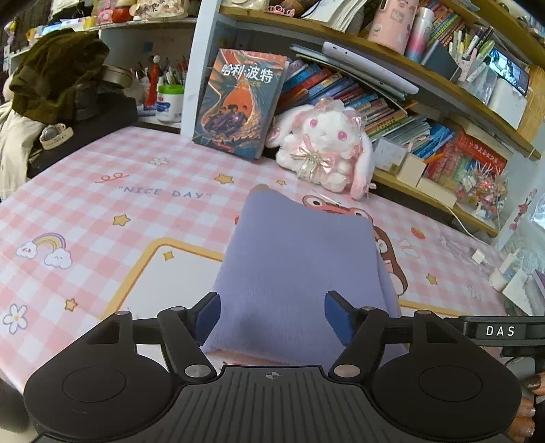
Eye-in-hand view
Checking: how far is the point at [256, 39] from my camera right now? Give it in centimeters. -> 61.1 centimeters
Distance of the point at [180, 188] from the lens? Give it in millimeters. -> 387 millimeters
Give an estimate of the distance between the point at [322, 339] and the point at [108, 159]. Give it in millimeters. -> 483 millimeters
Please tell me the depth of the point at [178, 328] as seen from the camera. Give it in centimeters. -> 8.2 centimeters
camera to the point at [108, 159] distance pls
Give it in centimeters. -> 40.9 centimeters
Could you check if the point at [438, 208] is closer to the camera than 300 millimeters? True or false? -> false
